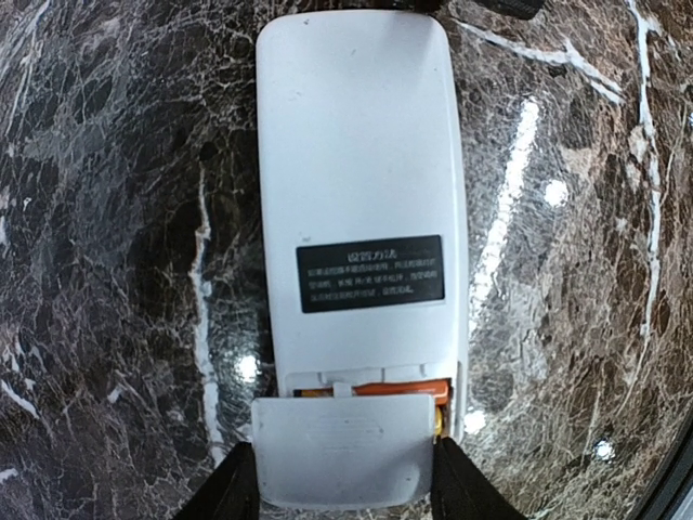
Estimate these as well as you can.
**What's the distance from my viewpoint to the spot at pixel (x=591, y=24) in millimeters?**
101

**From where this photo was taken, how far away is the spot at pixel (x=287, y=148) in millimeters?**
89

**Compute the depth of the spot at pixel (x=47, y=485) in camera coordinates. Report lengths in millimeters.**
121

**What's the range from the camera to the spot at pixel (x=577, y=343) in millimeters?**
114

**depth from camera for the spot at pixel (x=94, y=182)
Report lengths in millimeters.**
107

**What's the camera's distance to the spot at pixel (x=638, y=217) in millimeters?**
109

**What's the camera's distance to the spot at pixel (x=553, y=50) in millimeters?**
103

